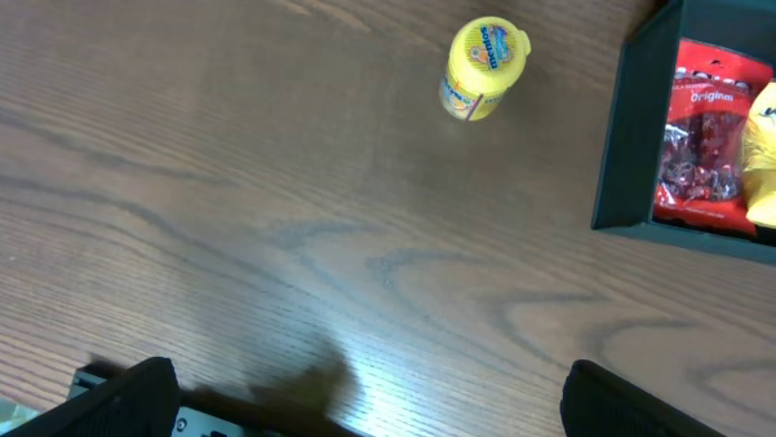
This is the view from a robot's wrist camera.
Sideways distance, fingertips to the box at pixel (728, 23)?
286 mm right

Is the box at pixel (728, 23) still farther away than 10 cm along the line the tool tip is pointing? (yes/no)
Yes

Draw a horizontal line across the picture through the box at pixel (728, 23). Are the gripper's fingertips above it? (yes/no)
No

